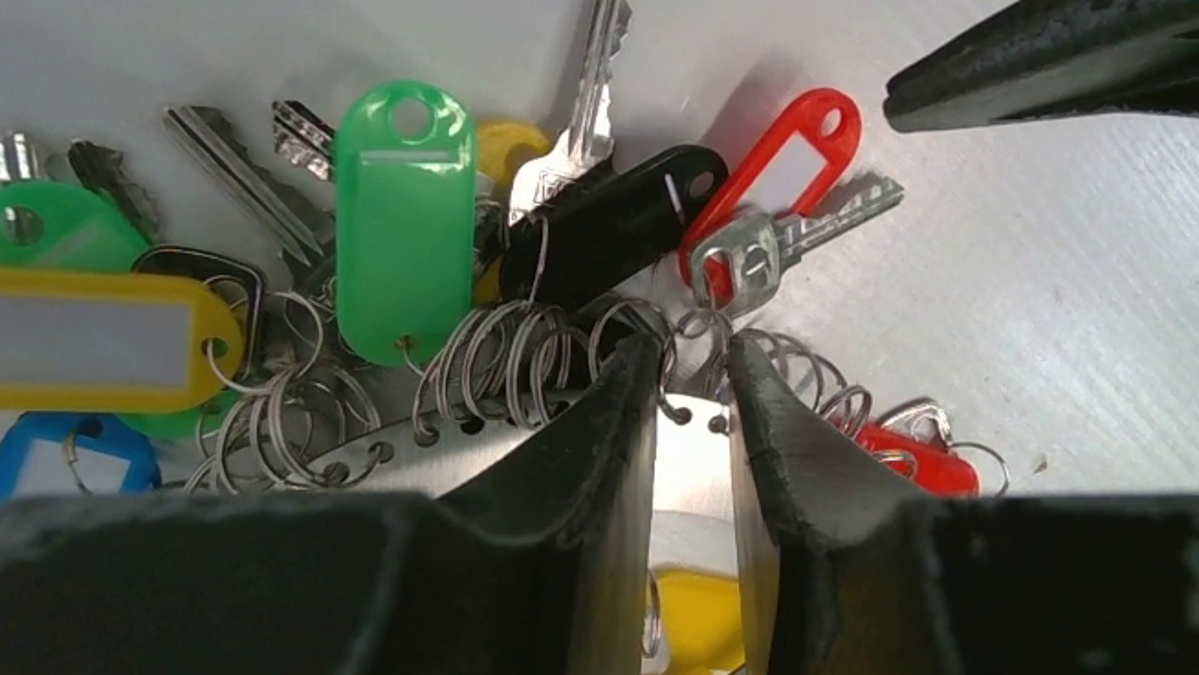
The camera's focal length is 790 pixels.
Starting above the red-tagged key at (800, 156), does the gripper need to move left in the image to reach the yellow tag at (44, 340)? Format: JSON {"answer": "yes"}
If the image is turned a quarter turn counterclockwise, does the green tag at (406, 132) end up lower or higher than the red-tagged key at (800, 156)? Format: JSON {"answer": "lower"}
In a horizontally flipped copy of this image, which side of the yellow tag at (44, 340) would the green tag at (406, 132) be on, right or left? Format: JSON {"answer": "left"}
If you cropped rows off the bottom of the photo one at a time, which of the green tag at (406, 132) or the yellow tag at (44, 340) would disappear first? Format: JSON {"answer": "the yellow tag"}
